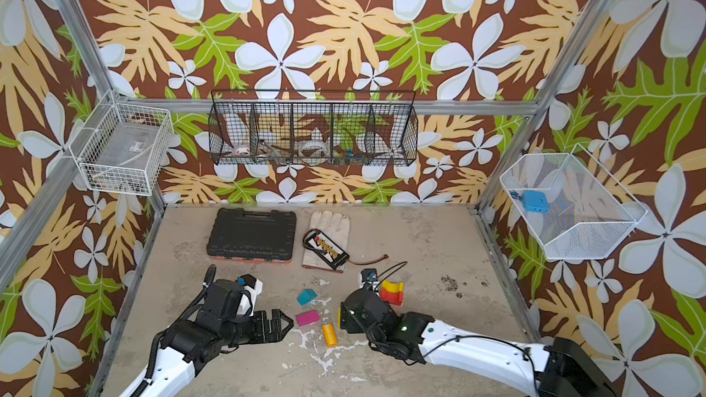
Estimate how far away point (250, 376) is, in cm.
86.0
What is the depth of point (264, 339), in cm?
67.5
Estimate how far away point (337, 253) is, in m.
1.063
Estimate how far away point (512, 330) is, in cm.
94.6
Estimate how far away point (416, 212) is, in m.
1.219
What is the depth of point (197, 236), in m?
1.143
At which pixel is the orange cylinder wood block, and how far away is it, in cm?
(331, 338), 90.2 cm
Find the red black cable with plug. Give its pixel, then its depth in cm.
(386, 256), 108.3 cm
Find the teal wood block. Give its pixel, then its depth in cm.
(304, 298), 97.7 cm
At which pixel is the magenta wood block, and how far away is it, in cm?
(304, 319), 95.8 cm
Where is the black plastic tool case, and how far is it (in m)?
(235, 234), 1.094 m
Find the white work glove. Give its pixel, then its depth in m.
(335, 226), 1.151 m
